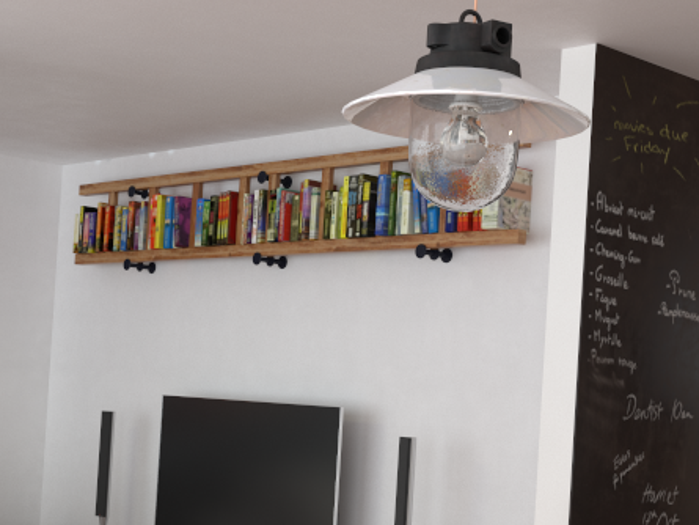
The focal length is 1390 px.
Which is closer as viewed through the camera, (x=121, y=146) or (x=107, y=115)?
(x=107, y=115)

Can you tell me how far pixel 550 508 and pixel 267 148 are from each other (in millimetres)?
2664

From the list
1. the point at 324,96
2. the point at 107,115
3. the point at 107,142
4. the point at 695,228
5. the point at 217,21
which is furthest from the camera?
the point at 107,142

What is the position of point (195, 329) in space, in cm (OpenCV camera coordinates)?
(-75, 33, 681)

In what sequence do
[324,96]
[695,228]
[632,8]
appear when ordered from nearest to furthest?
[632,8] → [695,228] → [324,96]

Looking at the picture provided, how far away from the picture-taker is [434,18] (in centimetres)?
441

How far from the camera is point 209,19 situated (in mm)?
4580

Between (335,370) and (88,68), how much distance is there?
168 cm

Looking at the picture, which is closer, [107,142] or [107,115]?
[107,115]

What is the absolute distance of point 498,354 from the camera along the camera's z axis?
543 centimetres

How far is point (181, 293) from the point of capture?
6921 mm

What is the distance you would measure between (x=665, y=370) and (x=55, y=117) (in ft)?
10.1

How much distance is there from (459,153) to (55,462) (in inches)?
234

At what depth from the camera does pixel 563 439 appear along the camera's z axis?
4.50 meters

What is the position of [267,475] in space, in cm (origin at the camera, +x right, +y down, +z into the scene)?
(-36, 93, 603)

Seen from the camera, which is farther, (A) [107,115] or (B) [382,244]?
(A) [107,115]

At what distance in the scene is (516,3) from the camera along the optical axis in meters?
4.20

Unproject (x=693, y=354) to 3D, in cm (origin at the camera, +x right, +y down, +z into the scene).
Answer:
(122, 33, 495)

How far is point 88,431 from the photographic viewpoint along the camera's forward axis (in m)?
7.38

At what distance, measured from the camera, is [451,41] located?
2.09 metres

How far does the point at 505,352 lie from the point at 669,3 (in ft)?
5.66

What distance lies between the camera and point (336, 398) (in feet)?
19.8

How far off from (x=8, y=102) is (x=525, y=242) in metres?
2.40
